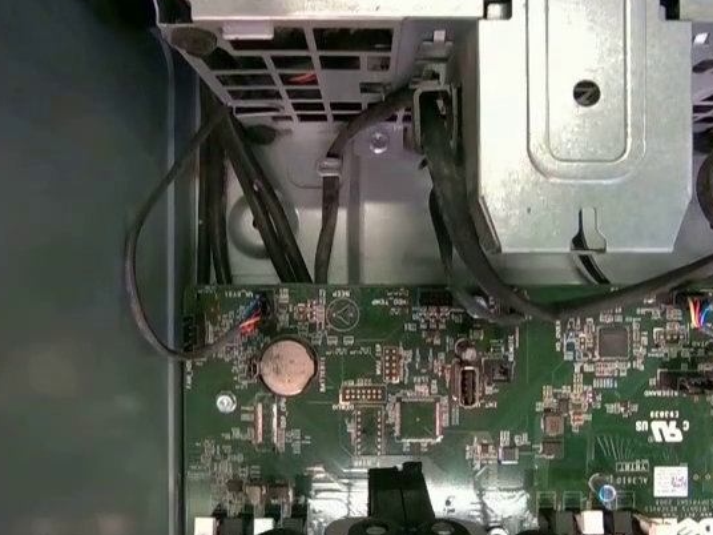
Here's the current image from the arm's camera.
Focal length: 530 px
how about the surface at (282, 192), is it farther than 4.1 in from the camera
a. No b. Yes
b.

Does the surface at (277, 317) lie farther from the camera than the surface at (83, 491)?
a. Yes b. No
a.

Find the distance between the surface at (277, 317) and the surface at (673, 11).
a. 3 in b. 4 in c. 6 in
c.

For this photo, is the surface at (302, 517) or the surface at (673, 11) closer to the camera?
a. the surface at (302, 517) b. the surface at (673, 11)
b.

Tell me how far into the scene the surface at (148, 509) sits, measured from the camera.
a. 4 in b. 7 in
b.

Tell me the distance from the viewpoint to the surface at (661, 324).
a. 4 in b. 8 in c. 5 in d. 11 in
b.

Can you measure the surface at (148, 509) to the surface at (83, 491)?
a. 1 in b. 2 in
b.

